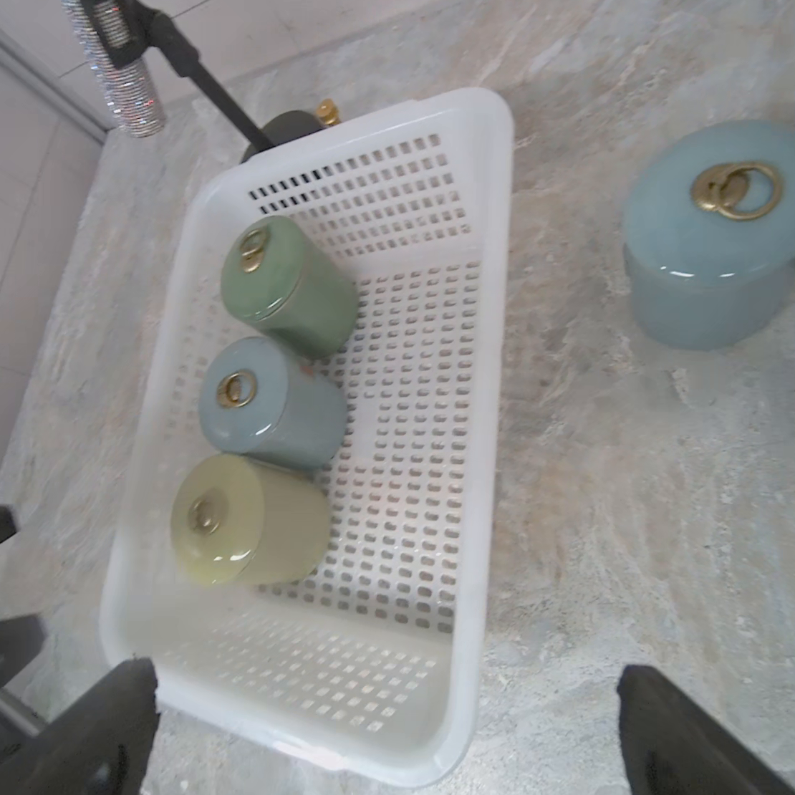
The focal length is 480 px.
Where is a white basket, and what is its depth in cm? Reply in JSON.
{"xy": [335, 665], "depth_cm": 31.6}
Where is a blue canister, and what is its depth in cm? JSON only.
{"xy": [727, 208], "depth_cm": 21.7}
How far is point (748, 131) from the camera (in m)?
0.226
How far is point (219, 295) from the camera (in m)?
0.410
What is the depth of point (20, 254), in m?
0.719
